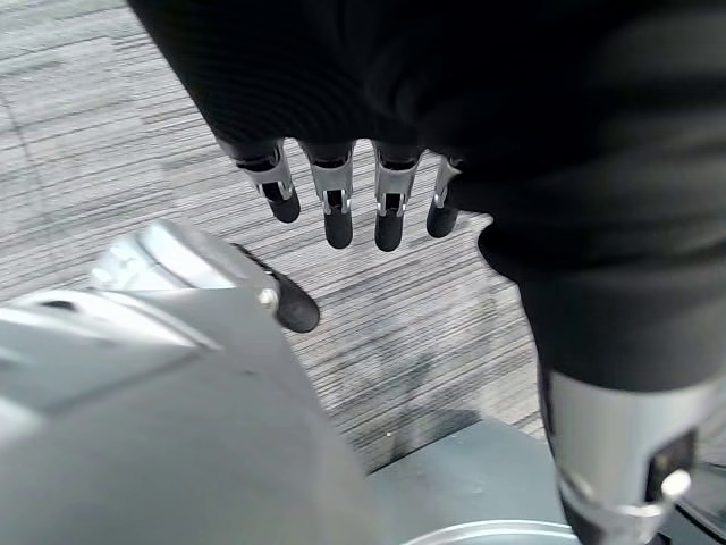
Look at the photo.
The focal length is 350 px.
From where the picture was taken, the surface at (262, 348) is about 0.191 metres away.
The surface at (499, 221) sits 0.065 metres from the camera.
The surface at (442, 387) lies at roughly 0.592 metres from the camera.
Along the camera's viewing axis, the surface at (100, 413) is 0.122 metres out.
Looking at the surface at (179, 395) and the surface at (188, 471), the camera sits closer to the surface at (188, 471).
